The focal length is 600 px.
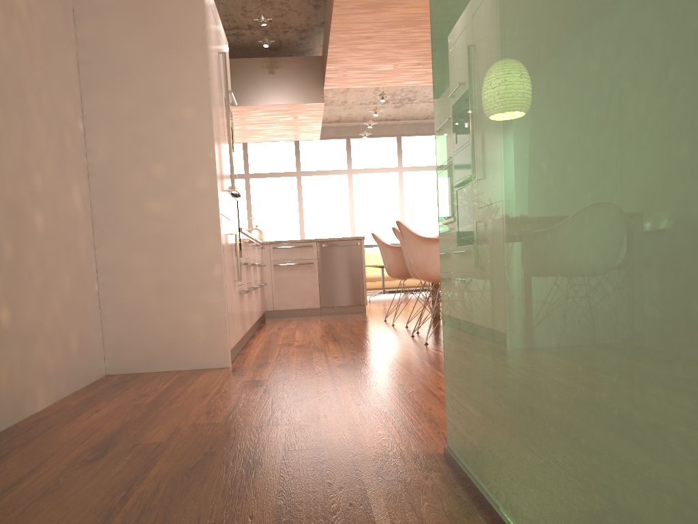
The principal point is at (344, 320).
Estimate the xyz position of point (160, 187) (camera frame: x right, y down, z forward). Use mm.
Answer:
(-1052, -761, 3441)

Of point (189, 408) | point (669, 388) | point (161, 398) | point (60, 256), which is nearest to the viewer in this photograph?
point (669, 388)

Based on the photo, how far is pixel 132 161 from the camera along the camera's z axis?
11.2 ft

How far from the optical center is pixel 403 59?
661 cm

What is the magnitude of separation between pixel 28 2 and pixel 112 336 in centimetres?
172

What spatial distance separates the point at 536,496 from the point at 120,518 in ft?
3.07

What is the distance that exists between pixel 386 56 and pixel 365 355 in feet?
13.6

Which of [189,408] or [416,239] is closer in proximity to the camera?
[189,408]

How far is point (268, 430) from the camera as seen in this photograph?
2.09 metres

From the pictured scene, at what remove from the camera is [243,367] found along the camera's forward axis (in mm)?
3520

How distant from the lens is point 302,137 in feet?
31.1

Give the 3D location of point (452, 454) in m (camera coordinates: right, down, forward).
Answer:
(0.30, 0.37, 1.64)

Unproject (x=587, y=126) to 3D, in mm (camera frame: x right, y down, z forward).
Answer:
(317, -253, 784)

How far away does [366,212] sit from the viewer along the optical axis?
12096mm

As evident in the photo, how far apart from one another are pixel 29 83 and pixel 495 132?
2429 millimetres

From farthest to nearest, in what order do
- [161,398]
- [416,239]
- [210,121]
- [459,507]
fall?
[416,239]
[210,121]
[161,398]
[459,507]

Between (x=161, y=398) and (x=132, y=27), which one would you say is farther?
(x=132, y=27)

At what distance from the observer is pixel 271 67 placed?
7.49 meters

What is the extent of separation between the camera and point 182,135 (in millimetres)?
3424

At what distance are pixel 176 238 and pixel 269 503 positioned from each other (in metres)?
2.37

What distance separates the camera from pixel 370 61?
6645mm

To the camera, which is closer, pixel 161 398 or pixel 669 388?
pixel 669 388

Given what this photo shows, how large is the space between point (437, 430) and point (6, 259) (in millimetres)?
1819
